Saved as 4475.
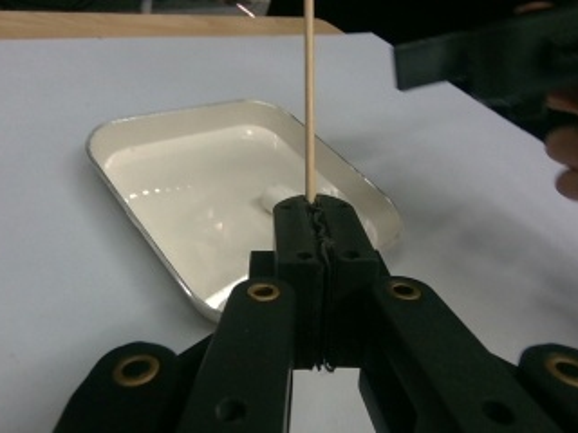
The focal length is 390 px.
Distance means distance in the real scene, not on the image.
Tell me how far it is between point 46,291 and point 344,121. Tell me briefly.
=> Roughly 27.4 centimetres in a straight line.
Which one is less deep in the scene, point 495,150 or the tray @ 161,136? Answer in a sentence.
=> That would be the tray @ 161,136.
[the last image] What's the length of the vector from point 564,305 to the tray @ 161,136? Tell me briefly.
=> About 29.3 centimetres.
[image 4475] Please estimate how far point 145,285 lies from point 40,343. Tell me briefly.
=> About 4.7 centimetres apart.
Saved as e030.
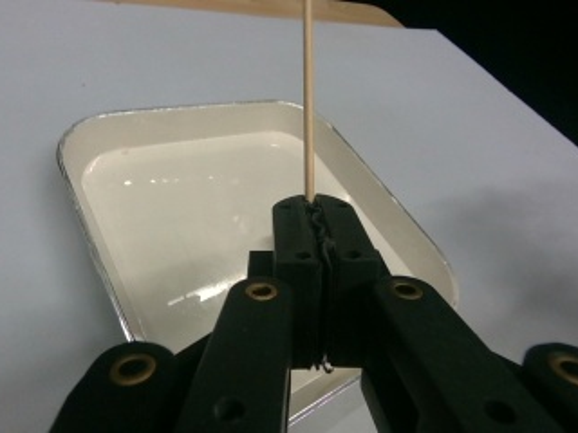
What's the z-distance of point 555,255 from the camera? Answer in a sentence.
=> That's 27.7 centimetres.
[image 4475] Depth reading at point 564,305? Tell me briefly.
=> Roughly 27.3 centimetres.
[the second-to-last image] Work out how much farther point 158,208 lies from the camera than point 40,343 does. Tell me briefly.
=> About 6.5 centimetres further away.
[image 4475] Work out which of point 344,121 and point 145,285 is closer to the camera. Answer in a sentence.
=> The closer one is point 145,285.
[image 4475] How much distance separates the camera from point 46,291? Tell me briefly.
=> Somewhere near 16.0 centimetres.
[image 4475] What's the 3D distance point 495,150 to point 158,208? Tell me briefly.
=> About 36.5 centimetres, straight-line.
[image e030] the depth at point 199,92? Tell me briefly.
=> 24.0 centimetres or so.
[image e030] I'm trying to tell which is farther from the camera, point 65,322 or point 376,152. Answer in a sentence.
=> I think point 376,152.
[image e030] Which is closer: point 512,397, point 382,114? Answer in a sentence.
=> Point 512,397 is nearer the lens.
